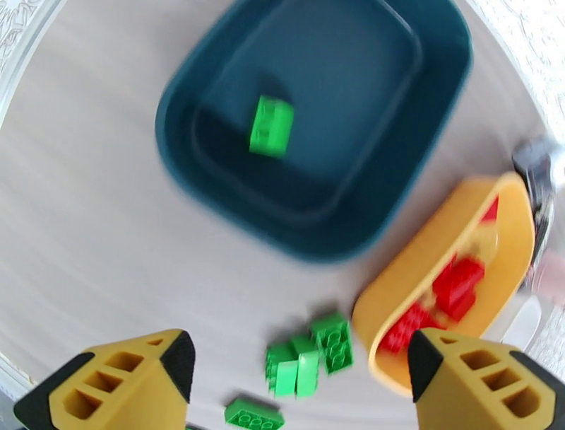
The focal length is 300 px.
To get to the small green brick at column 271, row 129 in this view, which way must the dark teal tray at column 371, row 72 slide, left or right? left
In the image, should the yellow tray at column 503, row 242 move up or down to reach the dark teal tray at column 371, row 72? up
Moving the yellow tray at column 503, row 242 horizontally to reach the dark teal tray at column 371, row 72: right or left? left
